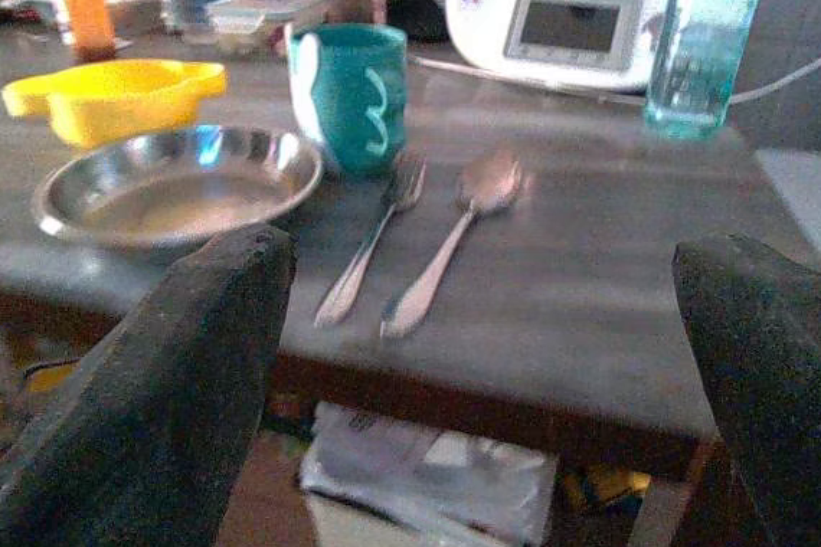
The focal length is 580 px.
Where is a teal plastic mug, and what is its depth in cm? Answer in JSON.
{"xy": [347, 68], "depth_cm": 36.3}
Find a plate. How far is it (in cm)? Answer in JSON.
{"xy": [164, 189], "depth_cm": 37.8}
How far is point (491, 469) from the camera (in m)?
0.721
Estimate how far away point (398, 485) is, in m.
0.707
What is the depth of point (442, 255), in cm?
32.5
